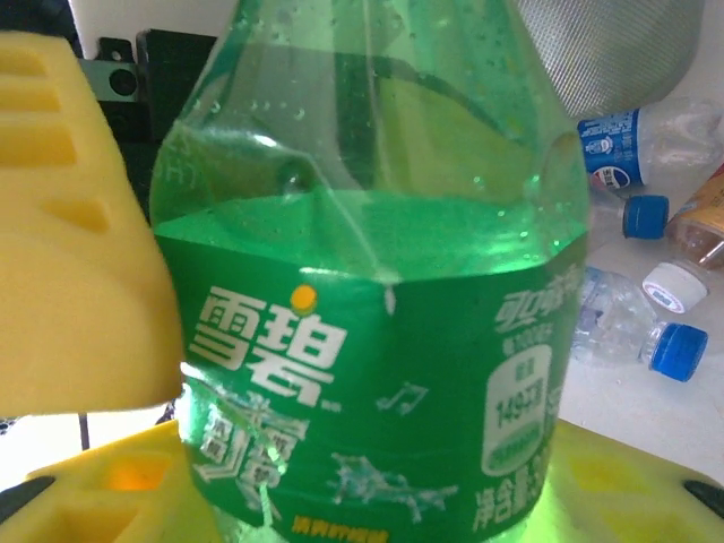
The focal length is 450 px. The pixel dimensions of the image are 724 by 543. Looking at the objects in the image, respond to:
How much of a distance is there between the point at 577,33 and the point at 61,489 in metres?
0.360

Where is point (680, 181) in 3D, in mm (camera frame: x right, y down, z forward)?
(230, -64, 315)

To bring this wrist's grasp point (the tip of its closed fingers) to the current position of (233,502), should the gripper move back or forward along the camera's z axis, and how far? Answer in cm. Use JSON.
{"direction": "back", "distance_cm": 3.6}

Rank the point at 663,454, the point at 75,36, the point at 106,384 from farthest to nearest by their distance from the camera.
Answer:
1. the point at 663,454
2. the point at 75,36
3. the point at 106,384

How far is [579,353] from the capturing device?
1.028 ft

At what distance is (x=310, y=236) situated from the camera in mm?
55

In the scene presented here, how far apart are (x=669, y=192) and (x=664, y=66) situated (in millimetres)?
105

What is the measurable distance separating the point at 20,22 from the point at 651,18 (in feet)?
1.200

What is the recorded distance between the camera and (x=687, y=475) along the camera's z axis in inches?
2.58

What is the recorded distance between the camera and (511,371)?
55 mm

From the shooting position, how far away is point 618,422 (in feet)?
0.930

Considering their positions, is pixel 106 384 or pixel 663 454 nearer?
pixel 106 384

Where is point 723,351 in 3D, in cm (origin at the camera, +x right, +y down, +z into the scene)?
(22.5, 4.9, 27.2)

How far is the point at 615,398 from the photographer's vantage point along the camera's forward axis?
0.953 ft

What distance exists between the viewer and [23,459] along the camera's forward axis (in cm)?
67.6

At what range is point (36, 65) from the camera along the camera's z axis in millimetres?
64

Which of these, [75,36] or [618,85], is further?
[618,85]

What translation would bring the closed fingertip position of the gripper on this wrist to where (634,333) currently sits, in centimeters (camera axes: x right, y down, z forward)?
(18.5, 0.8, 20.5)

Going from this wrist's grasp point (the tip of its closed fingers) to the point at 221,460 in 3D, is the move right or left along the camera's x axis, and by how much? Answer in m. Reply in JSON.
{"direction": "left", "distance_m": 0.019}

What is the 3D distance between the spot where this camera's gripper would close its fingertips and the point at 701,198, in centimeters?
28.6

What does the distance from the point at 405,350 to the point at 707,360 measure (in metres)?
0.311

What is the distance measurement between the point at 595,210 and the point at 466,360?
0.317 meters

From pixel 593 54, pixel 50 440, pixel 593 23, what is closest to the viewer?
pixel 593 23

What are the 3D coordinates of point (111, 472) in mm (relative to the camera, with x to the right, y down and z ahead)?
(-37, 30, 66)

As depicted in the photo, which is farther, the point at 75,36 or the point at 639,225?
the point at 639,225

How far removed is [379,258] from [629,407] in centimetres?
30.2

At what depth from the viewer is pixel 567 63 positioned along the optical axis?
0.321m
